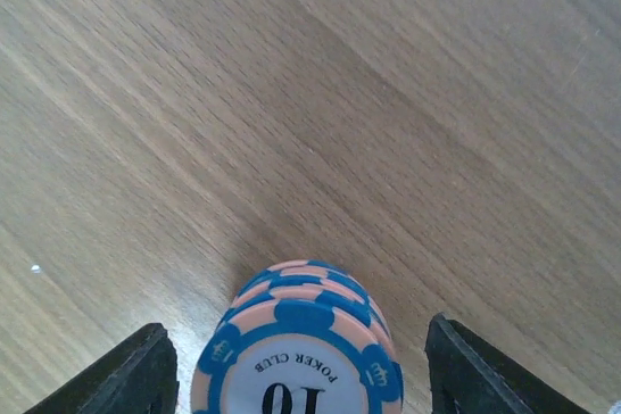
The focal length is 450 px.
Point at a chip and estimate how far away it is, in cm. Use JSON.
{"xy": [296, 383], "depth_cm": 8.2}
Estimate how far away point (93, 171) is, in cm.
12.1
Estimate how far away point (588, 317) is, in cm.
10.9
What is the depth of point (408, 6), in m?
0.111
